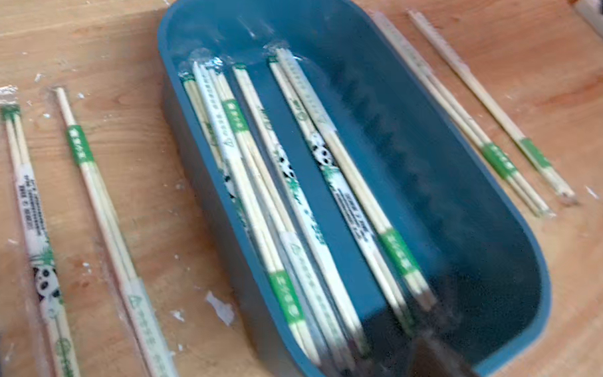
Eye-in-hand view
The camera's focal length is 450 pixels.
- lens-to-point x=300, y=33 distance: 35 centimetres.
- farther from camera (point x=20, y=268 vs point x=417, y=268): Point x=417, y=268.
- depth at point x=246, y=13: 31 centimetres.
